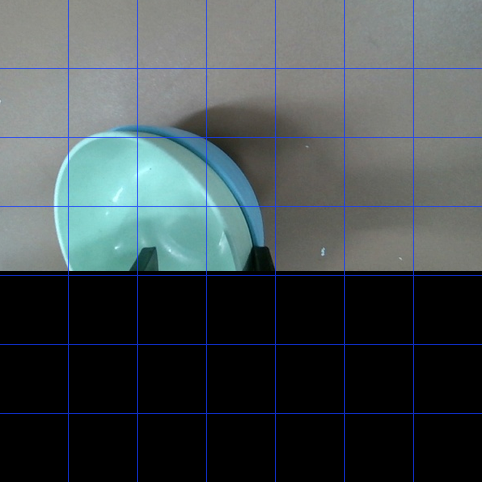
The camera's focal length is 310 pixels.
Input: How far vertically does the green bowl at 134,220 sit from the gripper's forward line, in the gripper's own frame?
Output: 0.004 meters up.
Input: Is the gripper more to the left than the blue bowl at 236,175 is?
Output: Yes.
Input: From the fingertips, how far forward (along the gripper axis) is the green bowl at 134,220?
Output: Roughly 0.053 meters.
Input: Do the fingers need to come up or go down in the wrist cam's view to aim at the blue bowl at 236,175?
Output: Up.
